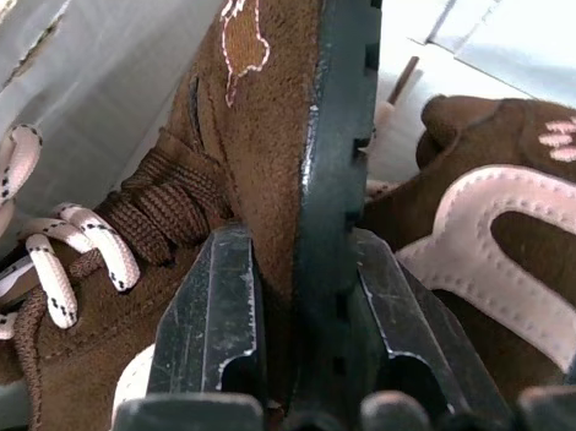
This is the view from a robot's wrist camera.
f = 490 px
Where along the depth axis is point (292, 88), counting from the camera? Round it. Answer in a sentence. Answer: From the viewpoint of this photo, point (292, 88) is 8 centimetres away.
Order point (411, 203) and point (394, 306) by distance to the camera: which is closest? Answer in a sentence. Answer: In the depth comparison of point (411, 203) and point (394, 306), the closer one is point (394, 306).
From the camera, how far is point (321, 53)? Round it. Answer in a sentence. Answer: Point (321, 53) appears at a camera distance of 8 centimetres.
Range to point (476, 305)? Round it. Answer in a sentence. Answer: From the lens, point (476, 305) is about 11 centimetres away.
